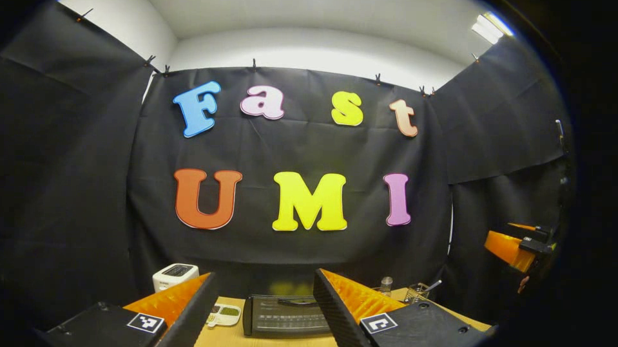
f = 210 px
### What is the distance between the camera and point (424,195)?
101.6 cm

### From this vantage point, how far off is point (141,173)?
67.2 cm

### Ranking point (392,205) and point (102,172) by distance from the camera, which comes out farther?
point (392,205)

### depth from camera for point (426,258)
93.7 cm

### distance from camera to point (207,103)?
88.5 cm

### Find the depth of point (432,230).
97.7 cm

